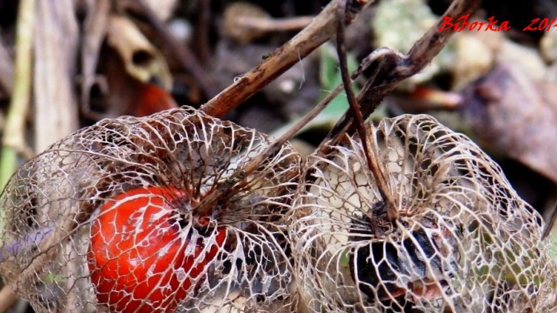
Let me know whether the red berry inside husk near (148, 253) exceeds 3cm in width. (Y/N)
N
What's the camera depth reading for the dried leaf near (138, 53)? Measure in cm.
approx. 17.4cm
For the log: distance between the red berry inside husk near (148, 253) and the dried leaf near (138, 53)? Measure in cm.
approx. 7.2cm
